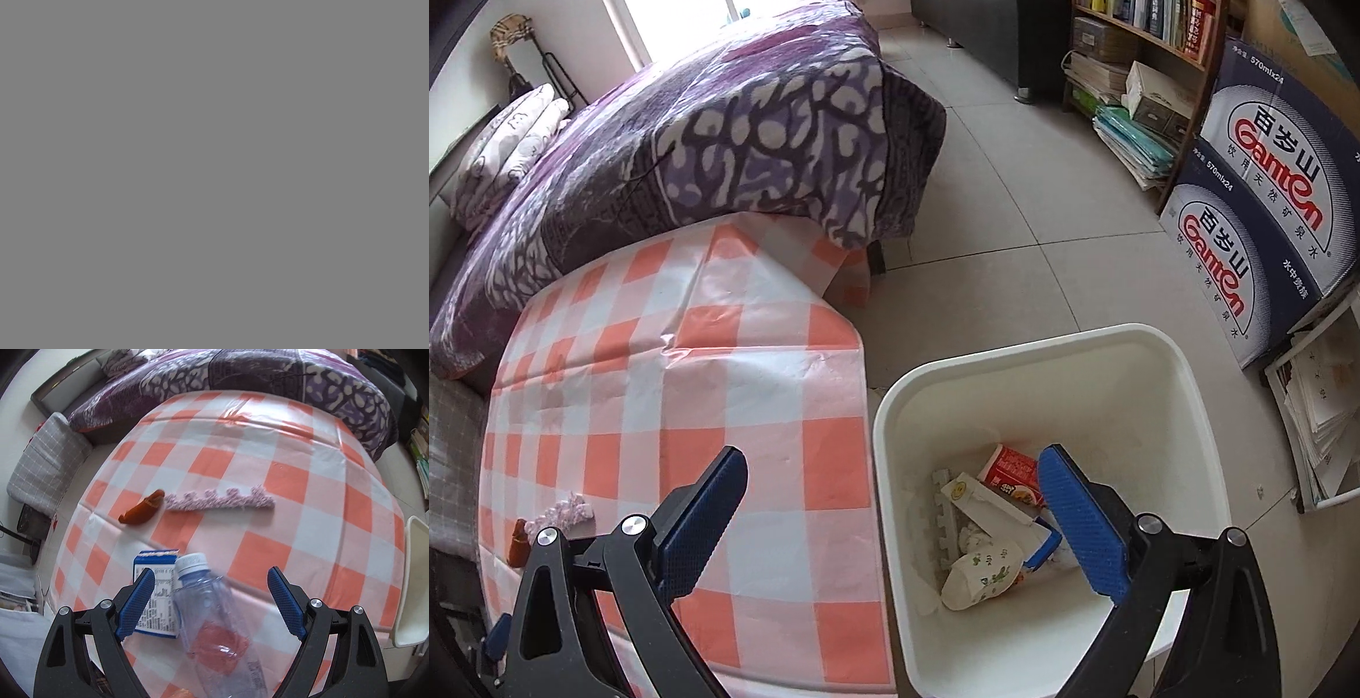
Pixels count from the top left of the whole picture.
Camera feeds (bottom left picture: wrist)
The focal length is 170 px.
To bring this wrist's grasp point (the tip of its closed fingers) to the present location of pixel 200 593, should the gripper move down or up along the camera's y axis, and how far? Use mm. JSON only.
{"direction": "down", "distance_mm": 23}

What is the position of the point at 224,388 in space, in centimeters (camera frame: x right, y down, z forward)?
(3.6, -38.2, 33.8)

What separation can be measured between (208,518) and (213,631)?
0.131 meters

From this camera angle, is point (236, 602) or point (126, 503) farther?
point (126, 503)

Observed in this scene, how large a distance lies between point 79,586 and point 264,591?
0.304 metres

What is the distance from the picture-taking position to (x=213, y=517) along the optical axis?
201 mm

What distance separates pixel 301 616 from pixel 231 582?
108 mm

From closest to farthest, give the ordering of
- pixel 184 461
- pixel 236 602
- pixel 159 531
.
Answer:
1. pixel 236 602
2. pixel 159 531
3. pixel 184 461

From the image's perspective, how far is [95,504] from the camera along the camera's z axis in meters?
0.273

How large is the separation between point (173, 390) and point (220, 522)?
0.503 m

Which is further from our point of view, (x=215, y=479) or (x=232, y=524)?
(x=215, y=479)

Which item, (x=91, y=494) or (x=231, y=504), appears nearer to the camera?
(x=231, y=504)

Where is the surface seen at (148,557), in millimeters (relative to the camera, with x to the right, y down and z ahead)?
(-74, 36, 181)

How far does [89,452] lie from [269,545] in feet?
4.610

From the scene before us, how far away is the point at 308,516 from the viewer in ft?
0.564

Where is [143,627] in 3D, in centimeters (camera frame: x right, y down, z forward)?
(-7.7, 11.4, 15.1)

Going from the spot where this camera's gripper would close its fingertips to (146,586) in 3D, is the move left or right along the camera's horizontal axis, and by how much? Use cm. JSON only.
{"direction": "left", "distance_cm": 4.1}

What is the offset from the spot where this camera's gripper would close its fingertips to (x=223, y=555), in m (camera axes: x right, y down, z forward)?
(0.014, -0.003, 0.051)

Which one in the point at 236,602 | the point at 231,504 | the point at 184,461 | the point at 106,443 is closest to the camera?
the point at 236,602

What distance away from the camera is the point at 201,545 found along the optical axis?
19.2 centimetres

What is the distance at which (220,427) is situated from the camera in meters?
0.250

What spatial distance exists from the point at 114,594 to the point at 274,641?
21.7cm

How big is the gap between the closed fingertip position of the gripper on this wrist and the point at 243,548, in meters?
0.062

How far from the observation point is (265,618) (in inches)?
5.73

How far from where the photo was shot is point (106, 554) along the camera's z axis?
22.1cm

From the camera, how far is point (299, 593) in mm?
79

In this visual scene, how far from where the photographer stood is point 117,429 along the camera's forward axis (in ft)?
2.233
